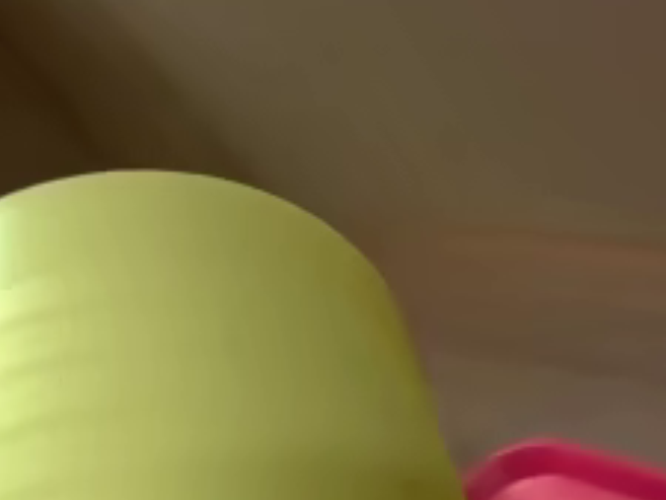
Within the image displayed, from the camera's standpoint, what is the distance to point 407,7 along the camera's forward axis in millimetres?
606

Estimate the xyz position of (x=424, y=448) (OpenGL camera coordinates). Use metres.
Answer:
(0.009, -0.019, -0.096)

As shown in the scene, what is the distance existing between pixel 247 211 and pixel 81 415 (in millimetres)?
32

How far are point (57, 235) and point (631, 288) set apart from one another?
555mm

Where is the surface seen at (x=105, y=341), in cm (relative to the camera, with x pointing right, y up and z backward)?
(-2.1, -0.8, -8.8)

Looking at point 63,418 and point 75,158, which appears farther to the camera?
point 75,158

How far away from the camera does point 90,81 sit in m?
1.157

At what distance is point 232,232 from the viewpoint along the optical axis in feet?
0.330

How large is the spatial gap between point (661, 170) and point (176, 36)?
47.6 centimetres

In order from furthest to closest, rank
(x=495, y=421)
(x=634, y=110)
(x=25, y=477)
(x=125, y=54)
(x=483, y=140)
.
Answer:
(x=125, y=54) > (x=483, y=140) > (x=495, y=421) > (x=634, y=110) > (x=25, y=477)

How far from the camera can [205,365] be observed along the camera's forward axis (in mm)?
87

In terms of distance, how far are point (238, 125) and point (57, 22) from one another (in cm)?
30.0

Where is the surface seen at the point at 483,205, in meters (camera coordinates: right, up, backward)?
(0.105, 0.031, -0.745)

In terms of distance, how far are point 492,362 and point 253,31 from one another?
32.2cm

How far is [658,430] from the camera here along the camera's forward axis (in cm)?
51.2

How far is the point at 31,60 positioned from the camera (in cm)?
111.7

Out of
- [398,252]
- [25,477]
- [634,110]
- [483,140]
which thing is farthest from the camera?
[398,252]

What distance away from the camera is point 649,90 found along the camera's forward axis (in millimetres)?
520

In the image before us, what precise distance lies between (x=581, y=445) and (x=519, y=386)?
0.249 ft

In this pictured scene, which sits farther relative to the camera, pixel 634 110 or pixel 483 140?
pixel 483 140

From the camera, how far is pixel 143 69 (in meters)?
1.019

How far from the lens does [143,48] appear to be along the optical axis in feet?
3.195
